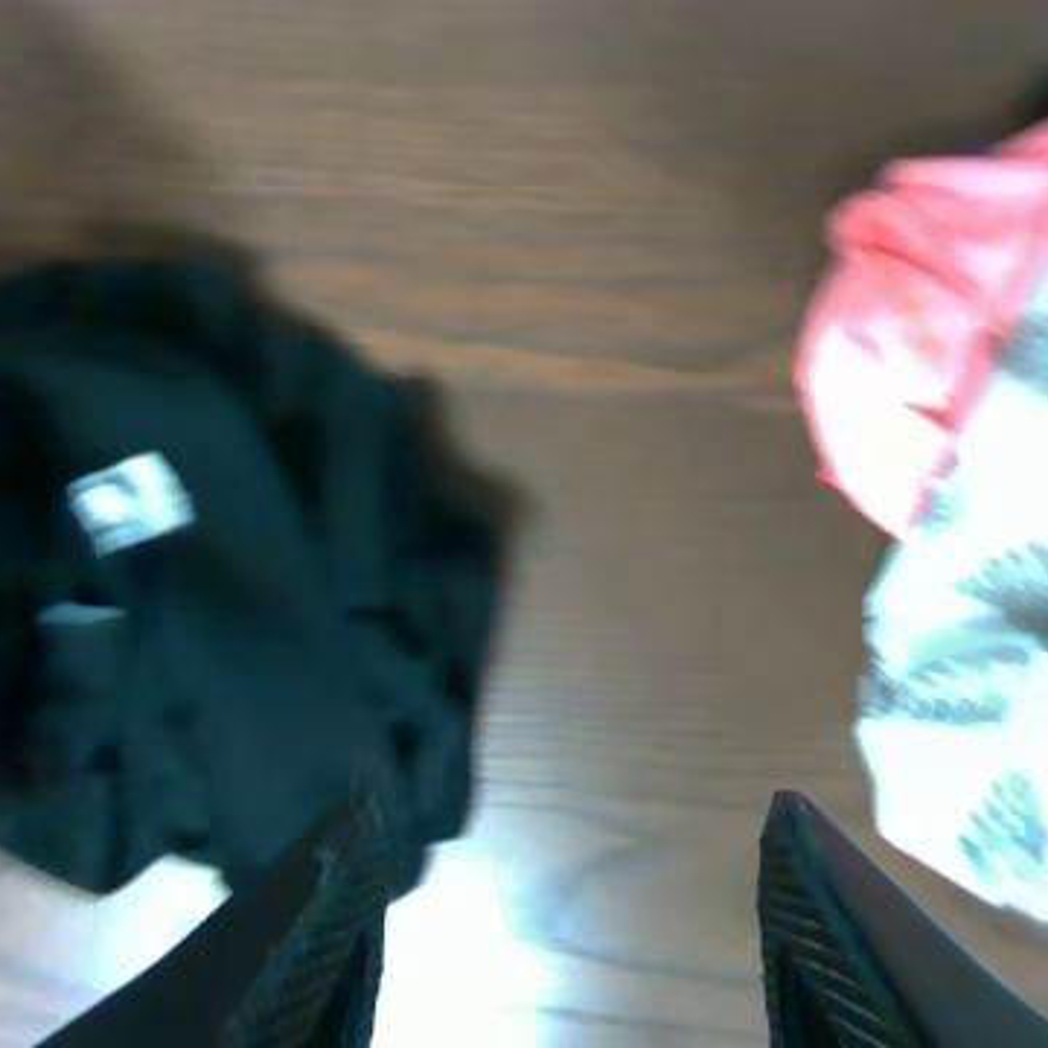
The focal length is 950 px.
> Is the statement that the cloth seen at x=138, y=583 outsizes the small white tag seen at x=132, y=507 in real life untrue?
No
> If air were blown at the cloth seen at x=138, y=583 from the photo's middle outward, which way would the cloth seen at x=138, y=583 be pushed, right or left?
Left
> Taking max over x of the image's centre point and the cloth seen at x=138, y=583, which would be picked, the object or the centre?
The centre
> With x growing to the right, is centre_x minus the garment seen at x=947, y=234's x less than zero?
Yes
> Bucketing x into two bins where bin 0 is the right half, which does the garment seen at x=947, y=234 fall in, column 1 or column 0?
Column 0
